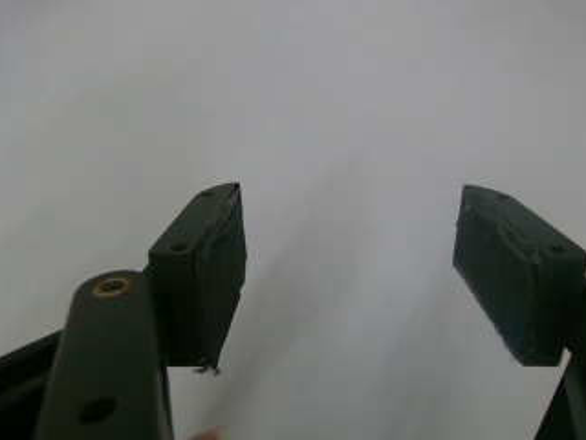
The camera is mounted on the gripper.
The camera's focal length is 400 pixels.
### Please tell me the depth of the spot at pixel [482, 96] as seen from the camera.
176 millimeters.

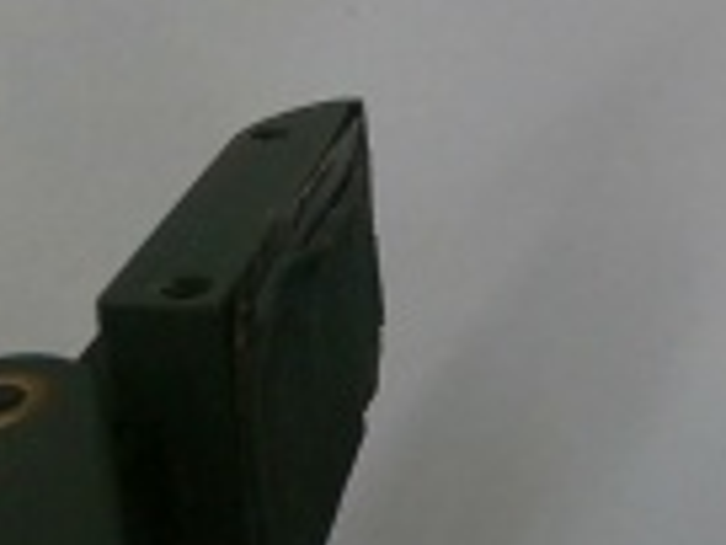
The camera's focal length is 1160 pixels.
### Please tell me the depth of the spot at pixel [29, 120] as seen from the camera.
161 millimeters.

